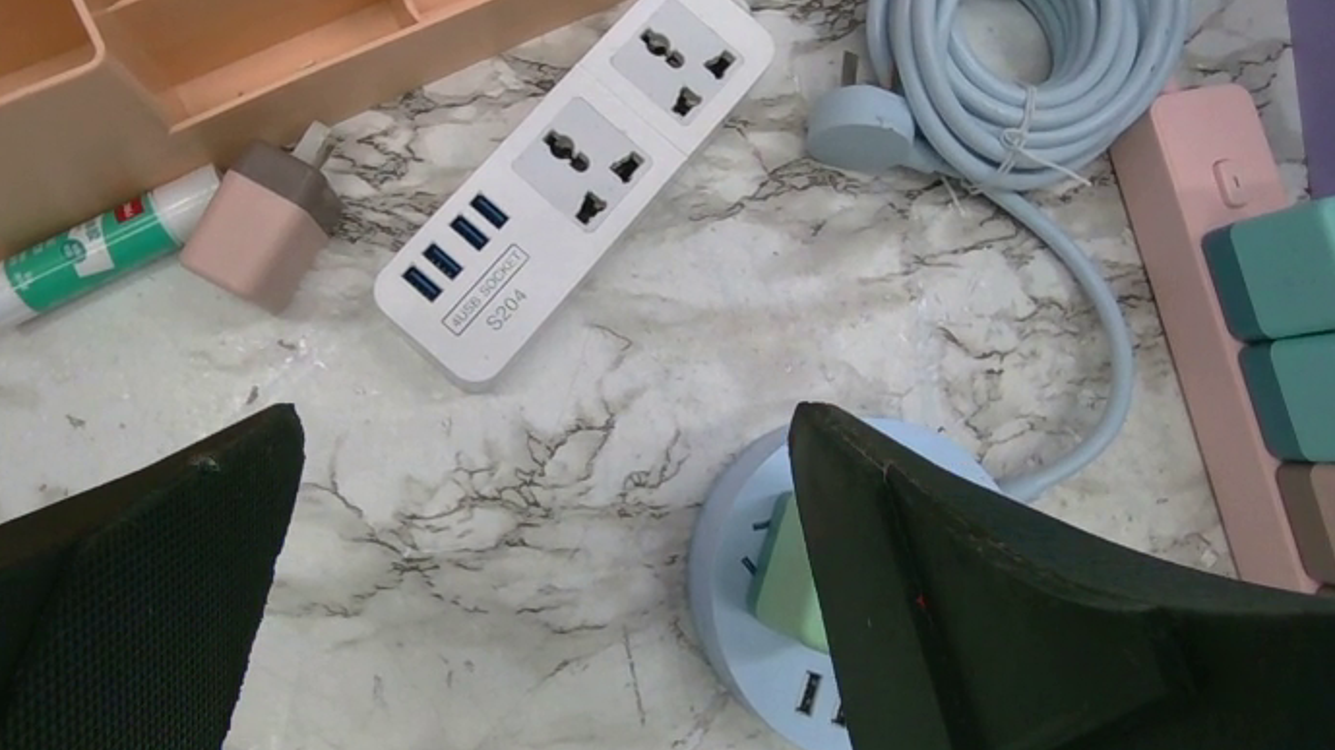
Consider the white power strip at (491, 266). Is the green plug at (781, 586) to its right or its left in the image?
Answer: right
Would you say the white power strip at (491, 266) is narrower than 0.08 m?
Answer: yes
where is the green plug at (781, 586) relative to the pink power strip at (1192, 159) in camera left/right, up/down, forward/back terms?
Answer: left by 0.17 m, down by 0.13 m, back by 0.07 m
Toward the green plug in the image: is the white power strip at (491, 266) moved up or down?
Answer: down
